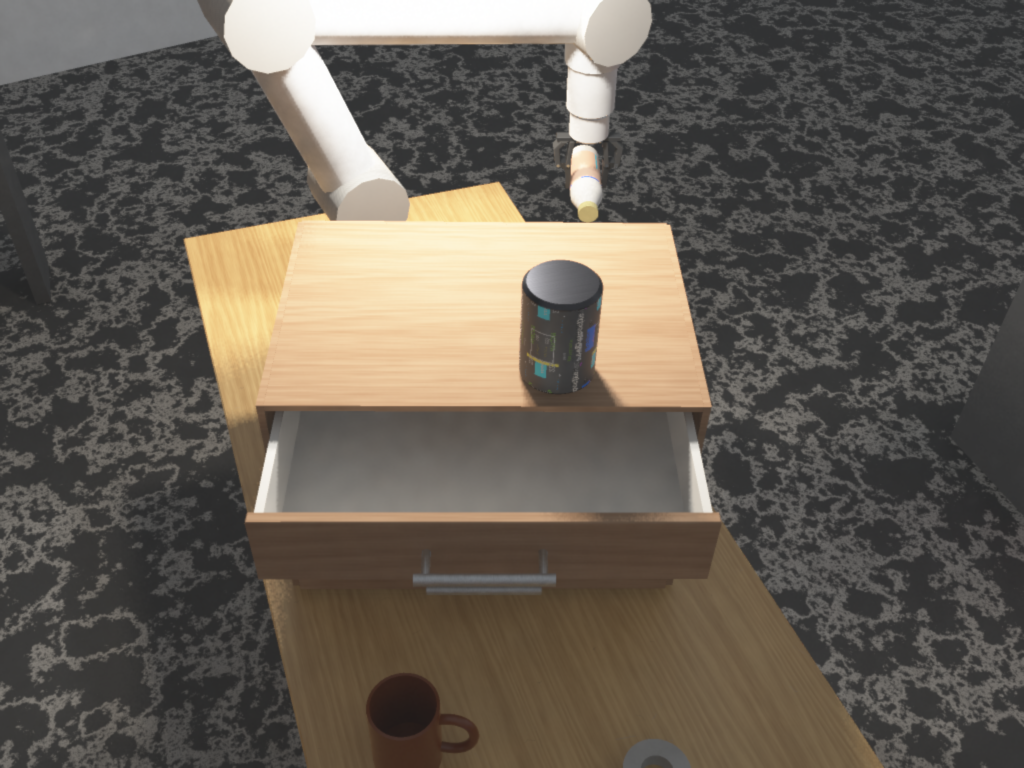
1. Give me the range from the camera to the mug at pixel (409, 716). I need it in meters. Roughly is fine.
1.0 m.
2. Give me the range from the camera to the bottle at pixel (585, 182). I need it in meters. Roughly is fine.
1.5 m.
3. Give me the range from the camera to the can at pixel (559, 326). I need it in meters. Roughly is fine.
0.9 m.
4. Give me the range from the camera to the surface at (66, 0). I need it in meters. Roughly is fine.
3.3 m.
